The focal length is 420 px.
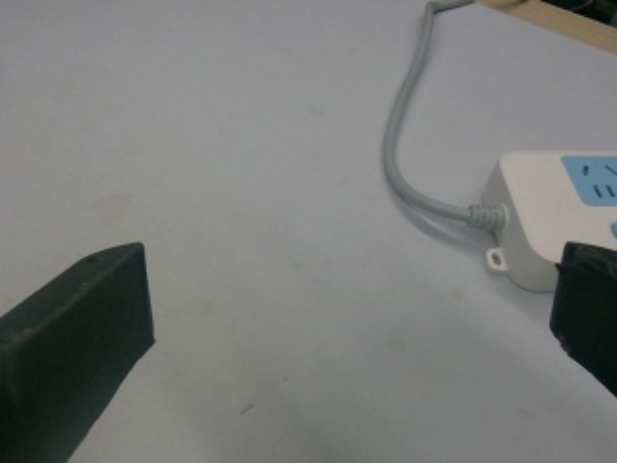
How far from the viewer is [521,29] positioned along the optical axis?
14.07 inches

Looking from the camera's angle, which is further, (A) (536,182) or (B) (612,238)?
(A) (536,182)

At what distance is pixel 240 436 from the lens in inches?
6.60

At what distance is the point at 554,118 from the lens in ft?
0.938

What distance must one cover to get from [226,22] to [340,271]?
0.270 metres

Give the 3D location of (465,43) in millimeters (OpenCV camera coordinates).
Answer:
(130, -156, 343)

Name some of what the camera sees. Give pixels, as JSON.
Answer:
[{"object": "cable", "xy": [392, 143]}]

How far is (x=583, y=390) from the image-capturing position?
0.582ft

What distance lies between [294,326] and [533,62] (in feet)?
0.943

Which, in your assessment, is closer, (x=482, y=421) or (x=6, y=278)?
(x=482, y=421)

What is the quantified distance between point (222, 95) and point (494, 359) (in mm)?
243

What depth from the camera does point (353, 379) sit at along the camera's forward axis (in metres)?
0.181

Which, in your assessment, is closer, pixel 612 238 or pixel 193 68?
pixel 612 238

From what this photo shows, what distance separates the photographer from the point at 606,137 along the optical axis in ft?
0.896

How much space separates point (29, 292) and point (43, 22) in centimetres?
29.0

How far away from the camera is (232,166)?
0.259 meters

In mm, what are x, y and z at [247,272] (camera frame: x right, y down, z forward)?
(-31, 21, 213)

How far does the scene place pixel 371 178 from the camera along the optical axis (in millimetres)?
252
